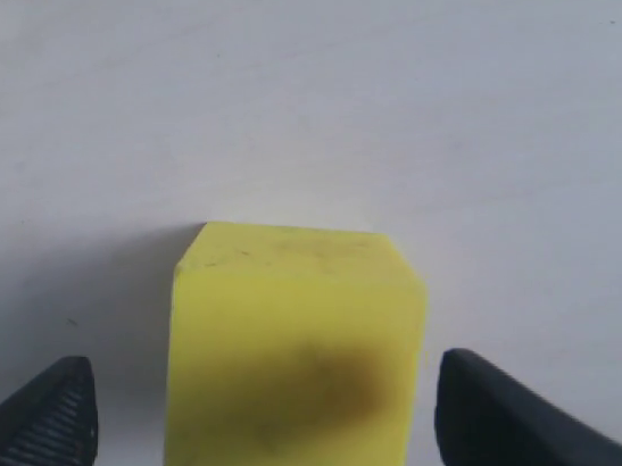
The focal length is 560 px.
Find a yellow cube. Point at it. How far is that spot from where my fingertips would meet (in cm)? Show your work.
Where the fingertips would meet: at (266, 395), depth ≈ 12.0 cm
Yellow cube: at (298, 322), depth ≈ 13.2 cm
Ahead = object depth - fingertip depth = 13.2 - 12.0 = 1.2 cm
Right of the fingertips ≈ 0.8 cm
Down from the fingertips ≈ -1.4 cm
Total distance = sqrt(ahead^2 + right^2 + down^2) = sqrt(1.2^2 + 0.8^2 + (-1.4)^2) = 2.0 cm
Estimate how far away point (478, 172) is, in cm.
18.3
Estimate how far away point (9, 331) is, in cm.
20.4
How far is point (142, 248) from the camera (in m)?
0.194
